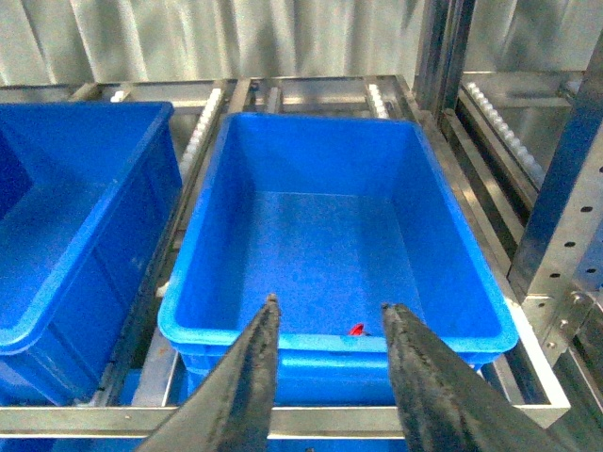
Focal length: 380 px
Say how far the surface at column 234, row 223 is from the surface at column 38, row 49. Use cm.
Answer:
That's roughly 122.0 centimeters.
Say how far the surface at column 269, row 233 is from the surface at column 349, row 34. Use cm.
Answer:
That's roughly 84.0 centimeters.
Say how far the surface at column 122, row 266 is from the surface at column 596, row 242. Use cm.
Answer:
That's roughly 60.7 centimeters.
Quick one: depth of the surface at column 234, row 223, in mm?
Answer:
It's 651 millimeters away.
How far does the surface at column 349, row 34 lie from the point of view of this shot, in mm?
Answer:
I'd estimate 1189 millimeters.
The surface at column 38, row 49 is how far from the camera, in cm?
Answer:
Looks like 131.2 centimeters.
